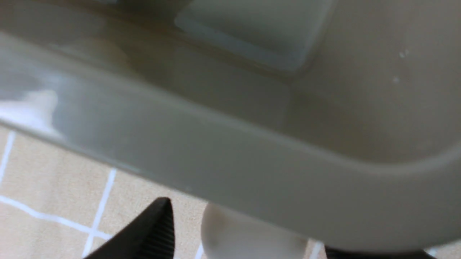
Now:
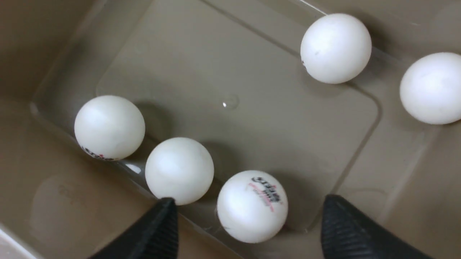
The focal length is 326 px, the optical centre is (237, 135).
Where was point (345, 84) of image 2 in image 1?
out of view
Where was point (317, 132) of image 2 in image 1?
out of view
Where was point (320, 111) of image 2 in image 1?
out of view
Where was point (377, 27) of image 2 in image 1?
out of view
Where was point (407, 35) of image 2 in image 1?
out of view
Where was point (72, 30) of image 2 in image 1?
out of view
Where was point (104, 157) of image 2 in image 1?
out of view
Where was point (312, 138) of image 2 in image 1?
out of view
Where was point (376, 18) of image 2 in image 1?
out of view
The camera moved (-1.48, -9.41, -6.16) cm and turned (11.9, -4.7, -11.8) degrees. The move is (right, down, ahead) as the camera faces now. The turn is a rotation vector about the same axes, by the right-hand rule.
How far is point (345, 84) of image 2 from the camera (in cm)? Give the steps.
Same point in image 1: out of view, so can't triangulate
Depth by eye ~ 21.5 cm
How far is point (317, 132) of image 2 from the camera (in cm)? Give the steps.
Same point in image 1: out of view, so can't triangulate
Depth by eye ~ 21.3 cm
